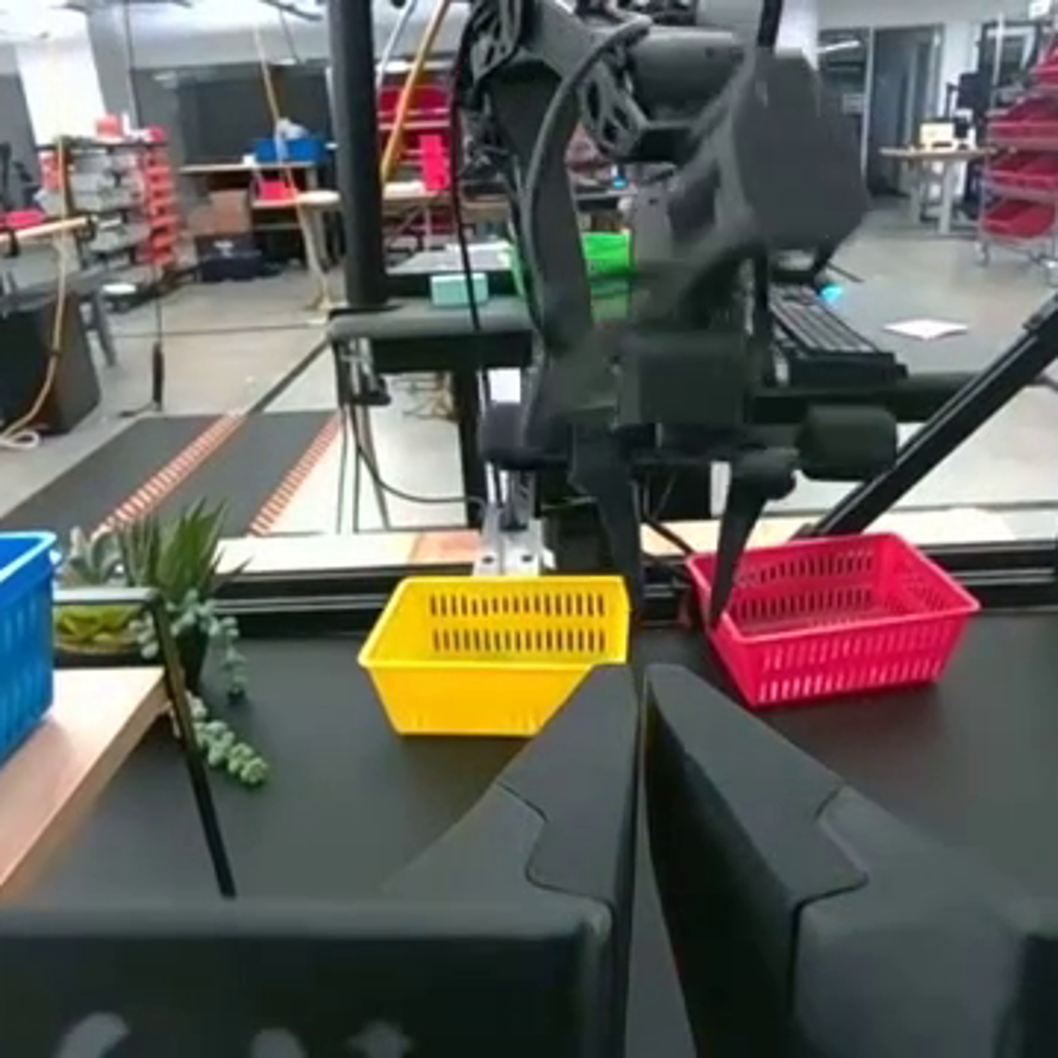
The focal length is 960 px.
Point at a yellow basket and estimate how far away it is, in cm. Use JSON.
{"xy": [480, 618], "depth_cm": 64.4}
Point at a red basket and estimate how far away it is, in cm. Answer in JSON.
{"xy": [880, 627], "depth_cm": 56.7}
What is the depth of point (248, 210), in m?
5.059
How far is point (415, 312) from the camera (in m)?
1.077
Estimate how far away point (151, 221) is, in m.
4.743
